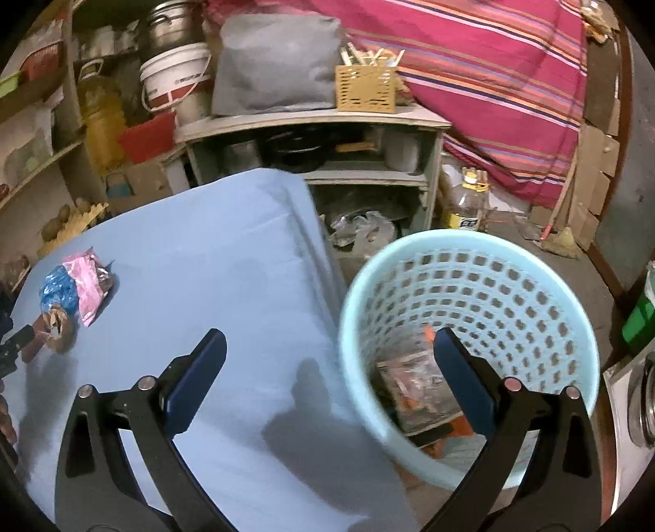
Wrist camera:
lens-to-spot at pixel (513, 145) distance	816 mm.
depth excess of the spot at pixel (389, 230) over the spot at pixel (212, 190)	446 mm.
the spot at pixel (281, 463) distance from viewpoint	118 mm.
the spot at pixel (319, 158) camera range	740 mm.
